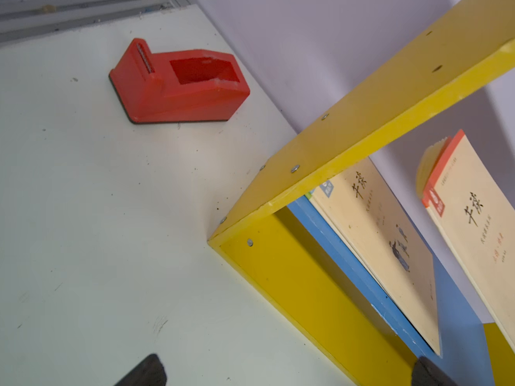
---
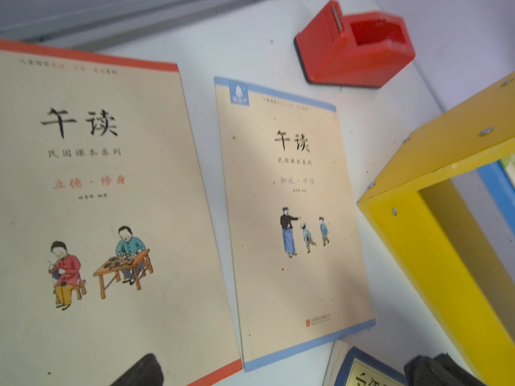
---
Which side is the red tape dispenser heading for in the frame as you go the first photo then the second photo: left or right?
right
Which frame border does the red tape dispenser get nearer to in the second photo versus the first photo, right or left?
right
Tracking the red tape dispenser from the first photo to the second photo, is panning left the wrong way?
yes
